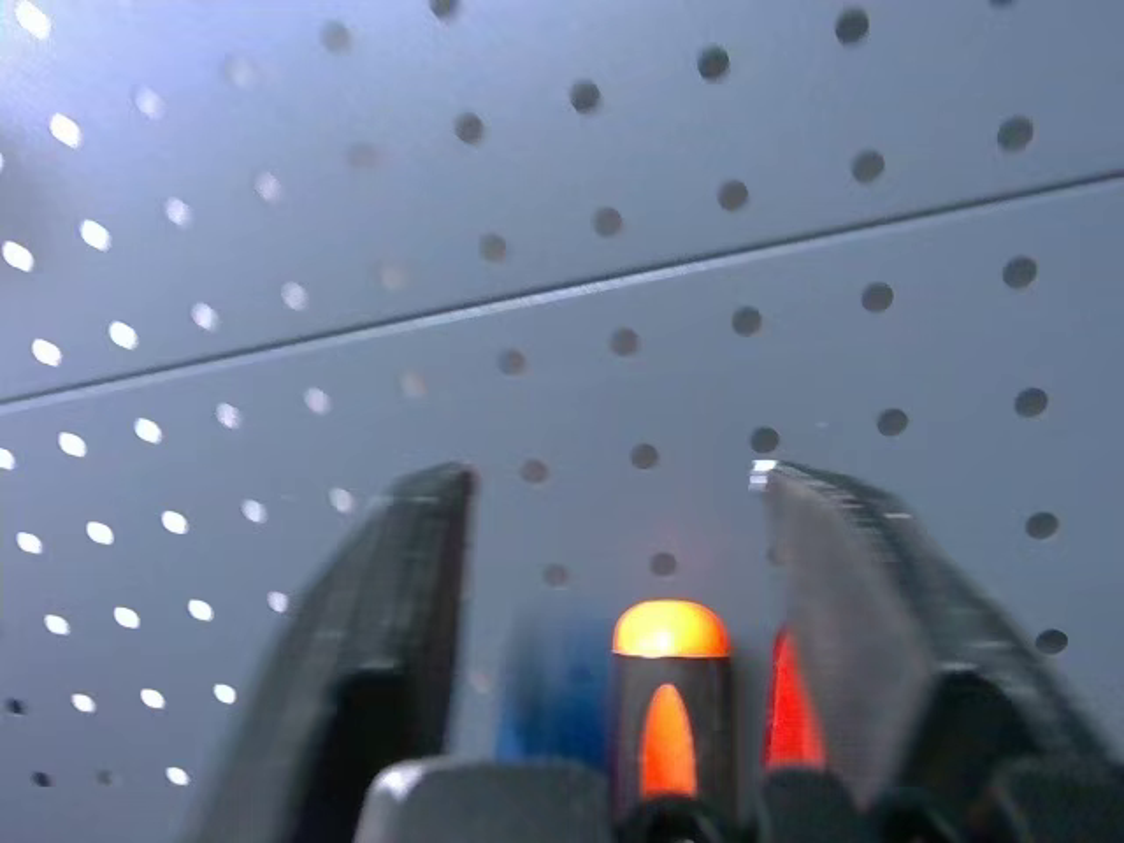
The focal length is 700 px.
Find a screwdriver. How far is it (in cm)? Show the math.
Position in the image: (673, 745)
Endpoints: (613, 708), (731, 708)
Size in the image = 731 - 613 = 118 px
Actual size ~ 2.3 cm
Depth = focal length * actual size / size in the image = 700 * 2.3 / 118 = 13.6 cm
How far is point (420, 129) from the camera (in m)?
0.141
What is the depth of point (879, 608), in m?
0.070
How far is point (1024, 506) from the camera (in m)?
0.137
